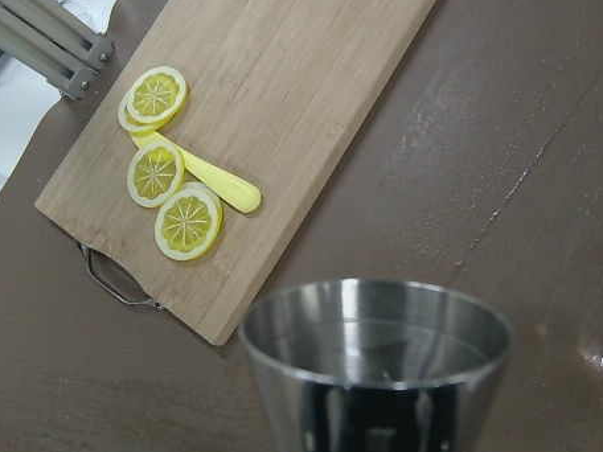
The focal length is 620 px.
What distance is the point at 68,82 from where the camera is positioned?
0.579 meters

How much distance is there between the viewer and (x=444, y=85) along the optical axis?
0.458 metres

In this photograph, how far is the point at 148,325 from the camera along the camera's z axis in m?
0.503

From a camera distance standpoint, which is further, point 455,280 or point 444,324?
point 455,280

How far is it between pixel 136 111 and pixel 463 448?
0.439m

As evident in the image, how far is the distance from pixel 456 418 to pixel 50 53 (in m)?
0.516

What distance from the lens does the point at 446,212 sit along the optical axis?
432 millimetres

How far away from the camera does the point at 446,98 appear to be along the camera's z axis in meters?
0.455

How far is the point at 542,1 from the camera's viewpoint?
1.461 ft

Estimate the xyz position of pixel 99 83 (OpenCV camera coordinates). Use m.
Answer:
(-0.194, -0.137, 0.592)

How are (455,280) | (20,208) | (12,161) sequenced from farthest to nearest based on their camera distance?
(12,161) → (20,208) → (455,280)

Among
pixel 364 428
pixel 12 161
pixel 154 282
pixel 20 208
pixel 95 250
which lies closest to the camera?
pixel 364 428

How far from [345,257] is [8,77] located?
60.3 centimetres

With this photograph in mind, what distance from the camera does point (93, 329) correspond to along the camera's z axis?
52.3 cm

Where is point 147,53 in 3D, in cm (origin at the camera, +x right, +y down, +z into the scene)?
(-14.2, -15.9, 56.5)

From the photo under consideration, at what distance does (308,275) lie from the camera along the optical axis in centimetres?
46.0

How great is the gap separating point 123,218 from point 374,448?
15.98 inches

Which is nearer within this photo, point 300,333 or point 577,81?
point 300,333

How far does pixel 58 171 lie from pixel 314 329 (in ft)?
1.437

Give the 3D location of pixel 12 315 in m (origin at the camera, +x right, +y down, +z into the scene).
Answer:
(-0.260, 0.080, 0.563)

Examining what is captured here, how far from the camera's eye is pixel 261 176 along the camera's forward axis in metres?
0.480

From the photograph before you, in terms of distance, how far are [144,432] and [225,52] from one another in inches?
12.49

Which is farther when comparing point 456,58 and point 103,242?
point 103,242
